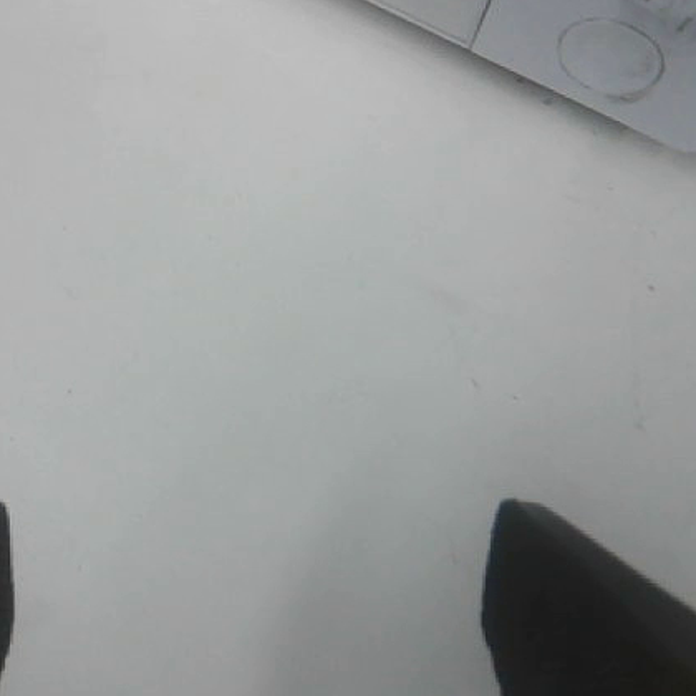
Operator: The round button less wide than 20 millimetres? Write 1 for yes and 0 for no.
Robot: 0
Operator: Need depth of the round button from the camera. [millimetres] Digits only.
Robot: 290
